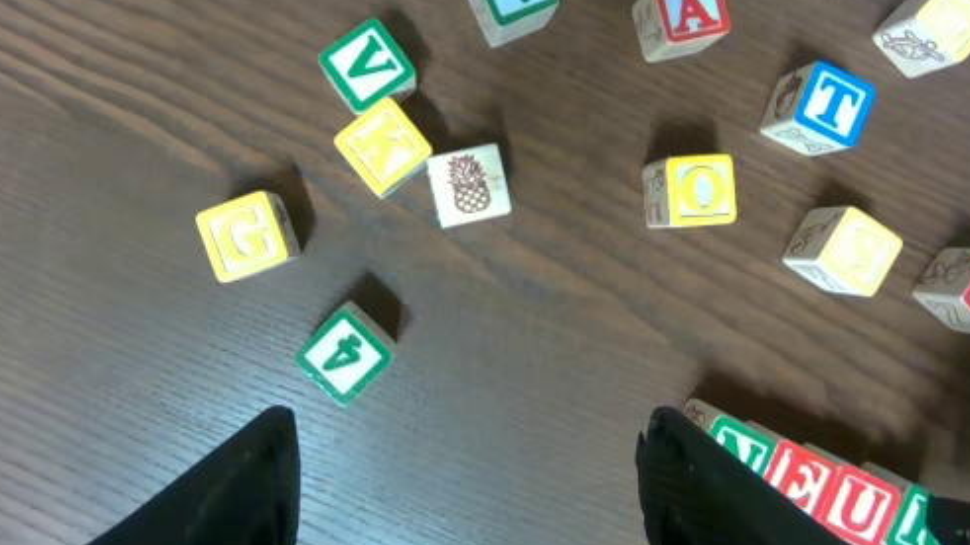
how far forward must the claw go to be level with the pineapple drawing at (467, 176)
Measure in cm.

17.6 cm

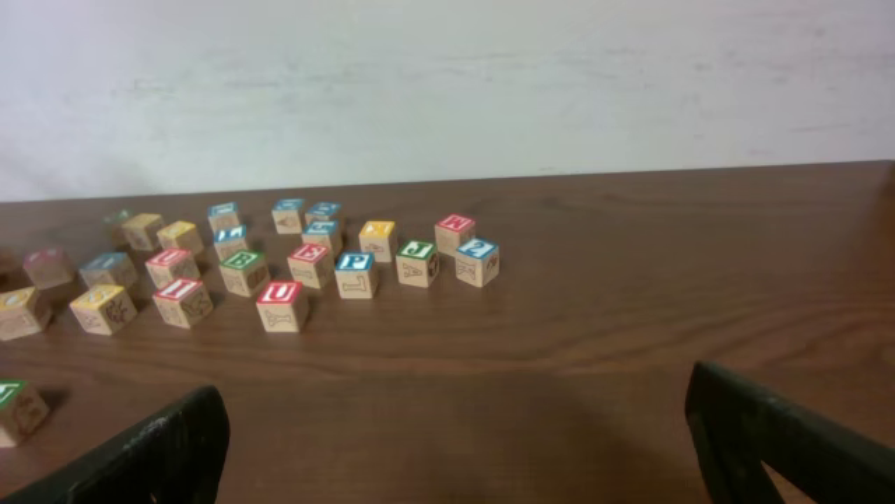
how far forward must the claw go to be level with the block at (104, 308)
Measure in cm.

24.7 cm

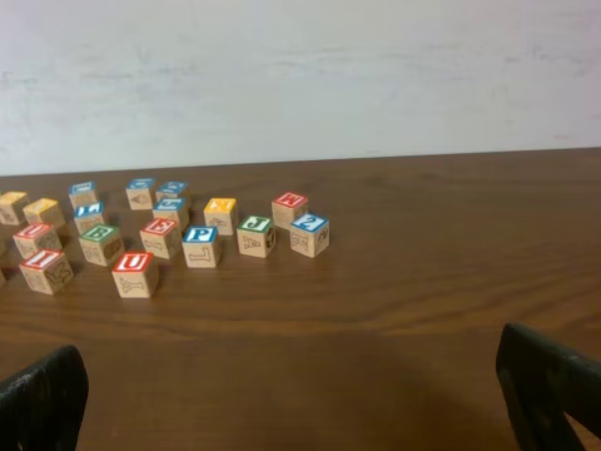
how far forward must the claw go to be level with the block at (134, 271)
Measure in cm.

23.7 cm

